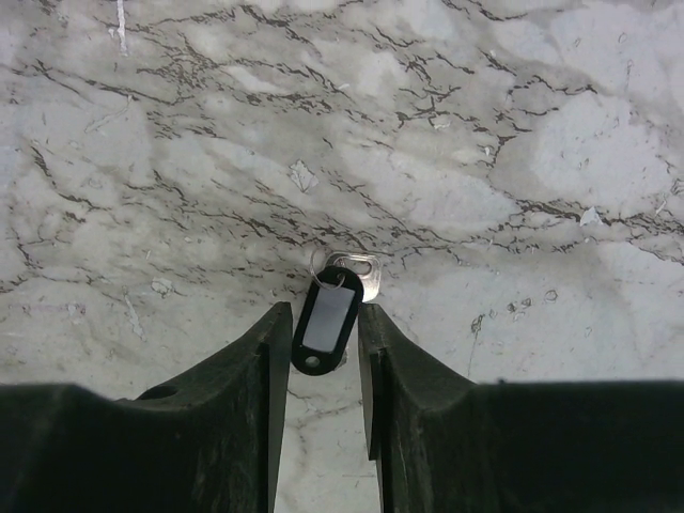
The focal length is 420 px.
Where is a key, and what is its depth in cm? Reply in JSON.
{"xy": [331, 305], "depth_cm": 17.0}
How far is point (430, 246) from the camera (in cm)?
17.2
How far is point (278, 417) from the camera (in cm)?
11.6
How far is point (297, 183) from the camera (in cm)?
15.8
